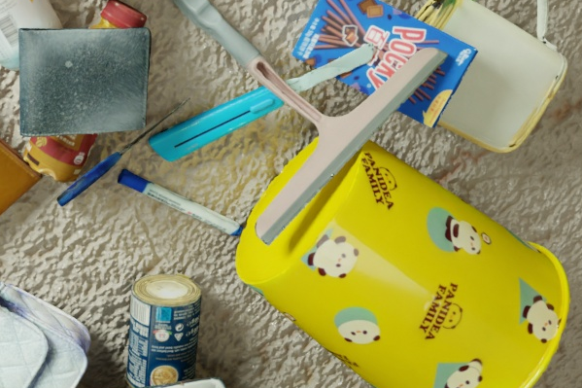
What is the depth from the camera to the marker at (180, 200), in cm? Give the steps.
Opposite edges: (119, 174), (240, 232)
Physical span across the line of sight ≈ 13.9 cm
Apparent span = √((240 − 119)² + (232 − 174)²) = 134 px
Focal length ≈ 890 px
Distance = focal length × physical span ÷ apparent span = 890 × 13.9 ÷ 134 = 92.3 cm
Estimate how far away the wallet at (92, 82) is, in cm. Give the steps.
Opposite edges: (19, 82), (148, 82)
Physical span across the line of sight ≈ 11.5 cm
Apparent span = 148 − 19 = 129 px
Distance = focal length × physical span ÷ apparent span = 890 × 11.5 ÷ 129 = 79.3 cm
